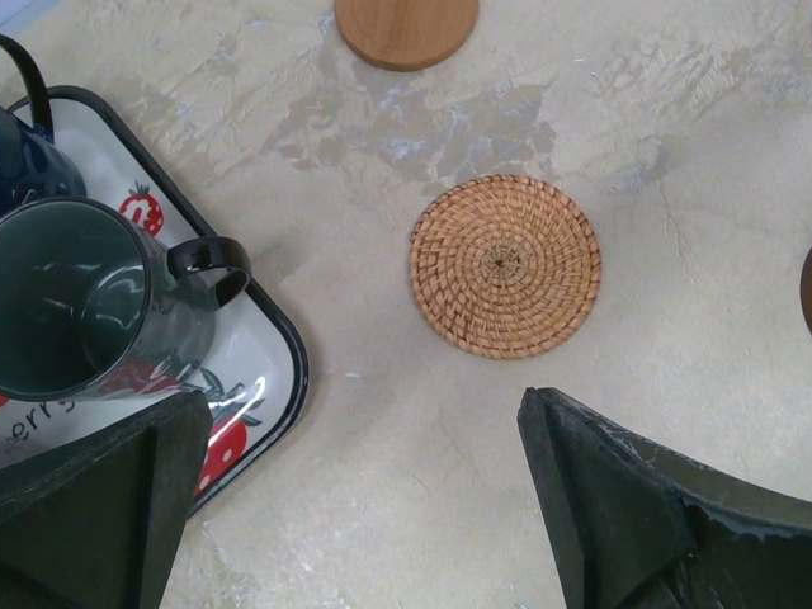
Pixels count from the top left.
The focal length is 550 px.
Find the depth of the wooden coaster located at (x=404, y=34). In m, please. Around 0.337 m.
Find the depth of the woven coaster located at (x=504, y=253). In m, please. Around 0.309 m.
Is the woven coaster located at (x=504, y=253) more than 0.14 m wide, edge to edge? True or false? False.
